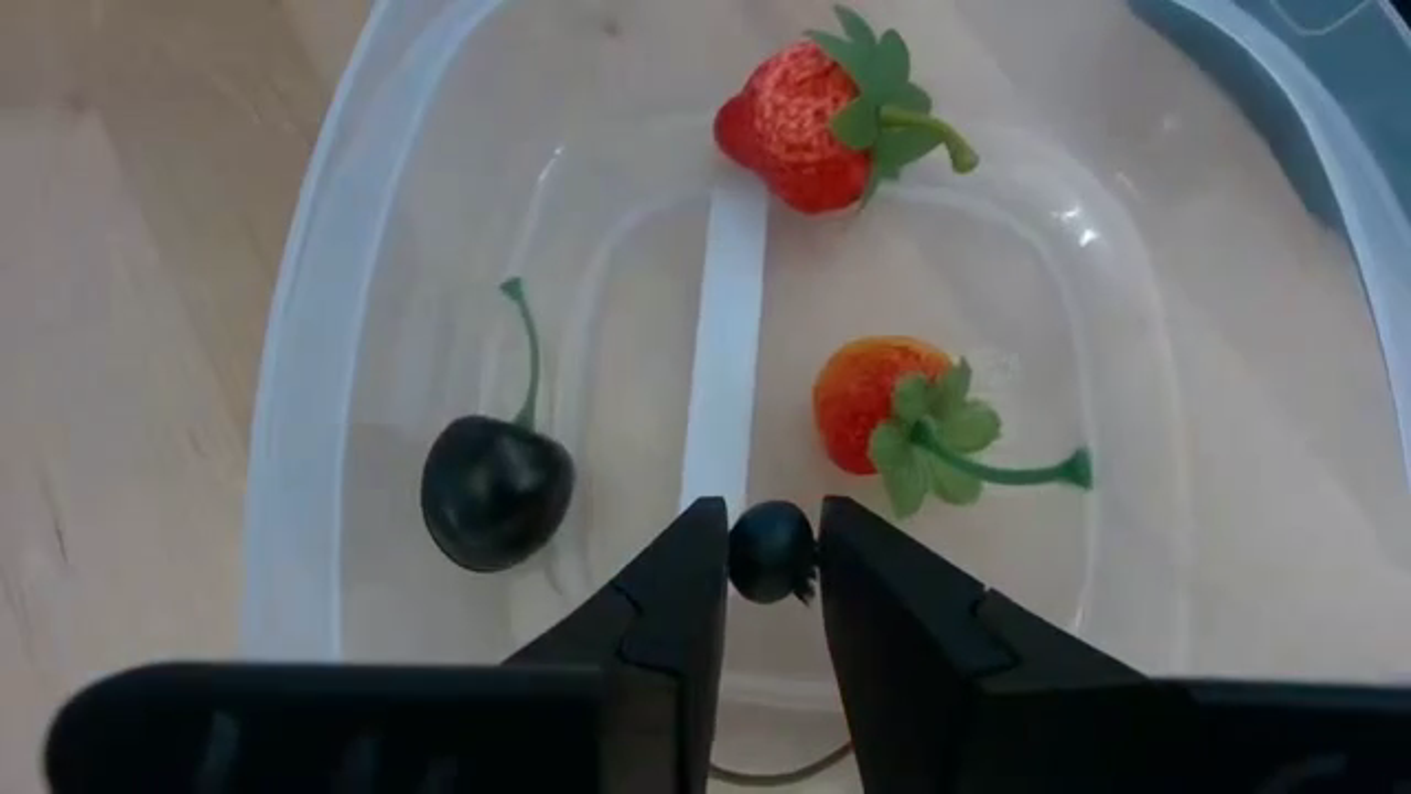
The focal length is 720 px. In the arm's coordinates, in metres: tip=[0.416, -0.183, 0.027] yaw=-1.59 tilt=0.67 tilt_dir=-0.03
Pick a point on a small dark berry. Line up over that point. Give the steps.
Small dark berry: at (770, 550)
Where the gripper would land: (778, 529)
Error right in the image ≈ -0.002 m
Error up in the image ≈ -0.004 m
Image right, in the arm's axes = (cos(yaw), sin(yaw)) = (cos(-1.59), sin(-1.59)) = (-0.019, -1.000)
Image up, in the arm's axes = (-sin(yaw), cos(yaw)) = (1.000, -0.019)
Move = error right · image right + error up · image up = -0.002 · (-0.019, -1.000) + (-0.004) · (1.000, -0.019) = (-0.004, 0.002) m
Goal = tip + move = (0.416, -0.183) + (-0.004, 0.002) = (0.412, -0.181) m
Distance to move = √((-0.004)² + 0.002²) = 0.004 m
Lined up before moving (within 0.02 m)? 0.004 < 0.02, so yes
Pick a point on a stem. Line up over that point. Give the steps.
Stem: at (530, 378)
Where the gripper would land: (778, 529)
Error right in the image ≈ -0.046 m
Error up in the image ≈ 0.032 m
Image right, in the arm's axes = (cos(yaw), sin(yaw)) = (cos(-1.59), sin(-1.59)) = (-0.019, -1.000)
Image up, in the arm's axes = (-sin(yaw), cos(yaw)) = (1.000, -0.019)
Move = error right · image right + error up · image up = -0.046 · (-0.019, -1.000) + 0.032 · (1.000, -0.019) = (0.033, 0.045) m
Goal = tip + move = (0.416, -0.183) + (0.033, 0.045) = (0.449, -0.138) m
Distance to move = √(0.033² + 0.045²) = 0.056 m
Lined up before moving (within 0.02 m)? 0.056 ≥ 0.02, so no
